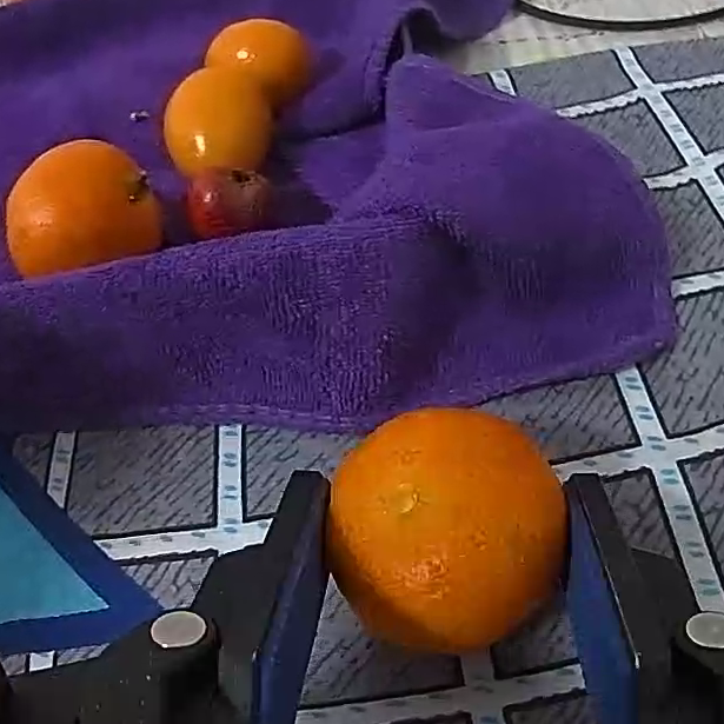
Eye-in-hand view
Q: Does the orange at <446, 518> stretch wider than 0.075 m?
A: No
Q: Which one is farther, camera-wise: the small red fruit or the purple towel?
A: small red fruit
